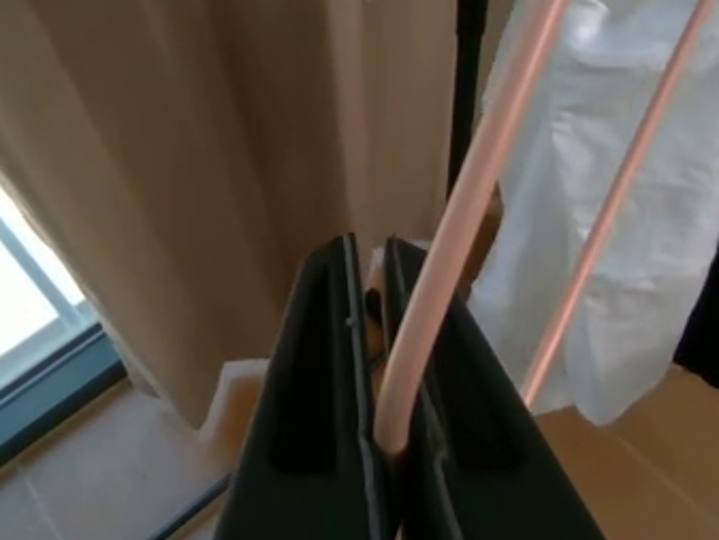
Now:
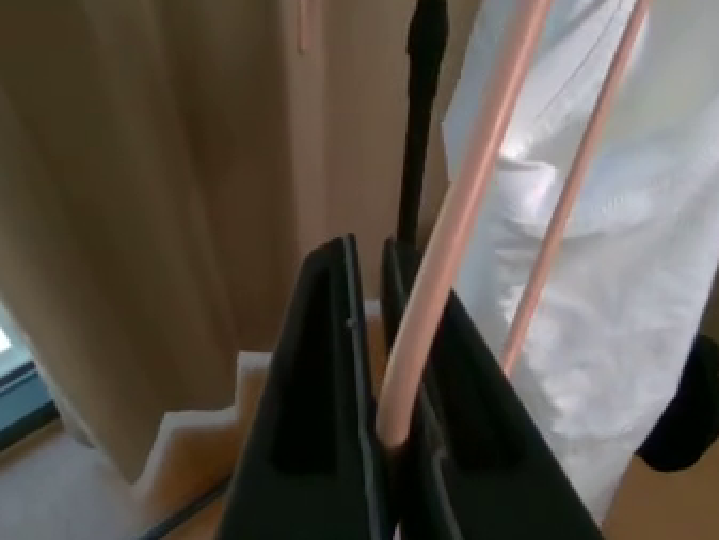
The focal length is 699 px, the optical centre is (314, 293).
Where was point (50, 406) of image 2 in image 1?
[118, 364]
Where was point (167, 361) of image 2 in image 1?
[227, 315]
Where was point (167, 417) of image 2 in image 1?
[226, 366]
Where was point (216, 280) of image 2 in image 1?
[268, 233]
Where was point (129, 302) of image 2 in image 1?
[188, 259]
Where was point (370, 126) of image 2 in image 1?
[410, 68]
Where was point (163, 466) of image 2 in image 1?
[229, 416]
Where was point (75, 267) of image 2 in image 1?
[136, 230]
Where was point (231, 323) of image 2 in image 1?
[284, 274]
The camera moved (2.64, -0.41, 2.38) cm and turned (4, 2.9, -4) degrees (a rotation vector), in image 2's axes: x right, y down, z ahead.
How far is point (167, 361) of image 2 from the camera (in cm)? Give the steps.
Match in image 1: (227, 315)
Lens distortion: small
Corrected for the turn = (227, 315) rotated by (-4, -2.9, 4) degrees = (187, 357)
Parallax in x = 187 − 167 = 20 px
Pixels from centre = 187 − 314 = -127 px
Depth = (focal length × move right − pixels from centre × move ahead) ÷ parallax = (699 × 2.64 − (-127) × 2.38) ÷ 20 = (1845.36 − (-302.26)) ÷ 20 = 2147.62 ÷ 20 = 107.4 cm
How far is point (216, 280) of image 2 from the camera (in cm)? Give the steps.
Match in image 1: (268, 233)
Lens distortion: small
Corrected for the turn = (268, 233) rotated by (-4, -2.9, 4) degrees = (235, 277)
Parallax in x = 235 − 216 = 19 px
Pixels from centre = 235 − 314 = -79 px
Depth = (focal length × move right − pixels from centre × move ahead) ÷ parallax = (699 × 2.64 − (-79) × 2.38) ÷ 19 = (1845.36 − (-188.02)) ÷ 19 = 2033.38 ÷ 19 = 107.0 cm
